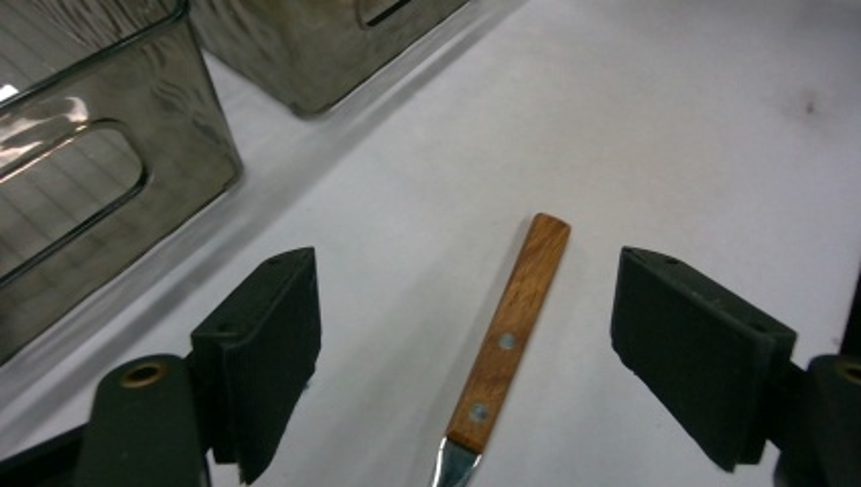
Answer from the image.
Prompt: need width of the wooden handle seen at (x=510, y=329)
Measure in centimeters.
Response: Close to 1.4 centimeters.

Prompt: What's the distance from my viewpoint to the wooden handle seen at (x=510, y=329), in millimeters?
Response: About 157 millimeters from the camera.

